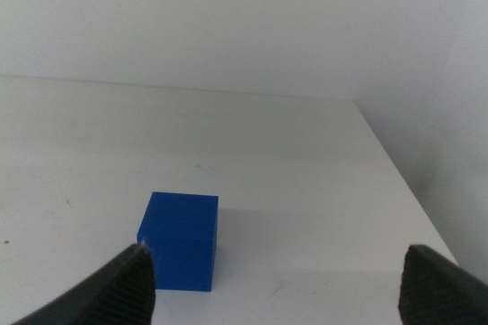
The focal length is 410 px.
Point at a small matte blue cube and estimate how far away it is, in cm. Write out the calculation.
Pixel: (177, 233)
Edges: (173, 289), (180, 194)
Apparent size = √((180 − 173)² + (289 − 194)²) = 95 px
Physical size ≈ 6.9 cm
Depth = focal length × physical size / apparent size = 410 × 6.9 / 95 = 29.8 cm
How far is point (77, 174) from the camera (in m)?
0.413
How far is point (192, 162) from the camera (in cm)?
45.5
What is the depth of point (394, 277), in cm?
32.6
